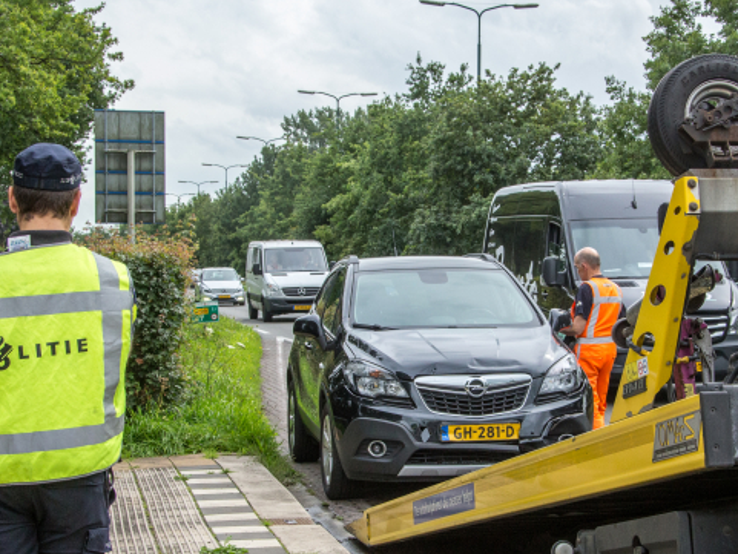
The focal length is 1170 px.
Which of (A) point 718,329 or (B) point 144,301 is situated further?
(A) point 718,329

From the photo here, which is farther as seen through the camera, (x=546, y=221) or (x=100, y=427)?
(x=546, y=221)

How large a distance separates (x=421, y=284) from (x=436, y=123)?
928 inches

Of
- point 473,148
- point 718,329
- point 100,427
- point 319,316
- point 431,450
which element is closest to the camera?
point 100,427

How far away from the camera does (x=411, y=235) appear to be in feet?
109

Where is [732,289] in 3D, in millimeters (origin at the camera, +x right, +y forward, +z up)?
(4248, 13390, -140)

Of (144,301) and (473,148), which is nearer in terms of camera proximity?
(144,301)

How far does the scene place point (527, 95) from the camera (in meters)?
31.7

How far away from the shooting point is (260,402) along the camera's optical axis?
513 inches

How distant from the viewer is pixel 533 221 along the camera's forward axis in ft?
49.4

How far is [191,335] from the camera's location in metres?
11.5

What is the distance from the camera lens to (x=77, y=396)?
321 centimetres

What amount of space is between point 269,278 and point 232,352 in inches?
591

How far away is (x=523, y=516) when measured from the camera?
15.5 ft

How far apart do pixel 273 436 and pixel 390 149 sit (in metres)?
31.2

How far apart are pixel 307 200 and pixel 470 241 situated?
30518 mm

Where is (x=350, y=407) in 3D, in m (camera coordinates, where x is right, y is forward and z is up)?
(-0.12, 7.87, -0.88)

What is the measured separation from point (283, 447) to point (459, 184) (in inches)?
837

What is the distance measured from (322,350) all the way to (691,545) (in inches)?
221

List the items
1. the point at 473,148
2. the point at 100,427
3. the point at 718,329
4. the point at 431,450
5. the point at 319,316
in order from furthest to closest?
1. the point at 473,148
2. the point at 718,329
3. the point at 319,316
4. the point at 431,450
5. the point at 100,427

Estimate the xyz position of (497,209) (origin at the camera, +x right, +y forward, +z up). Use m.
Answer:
(1.86, 16.83, 0.98)

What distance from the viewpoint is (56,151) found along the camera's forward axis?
3.32 m

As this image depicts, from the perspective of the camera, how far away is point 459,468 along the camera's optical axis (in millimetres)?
7592
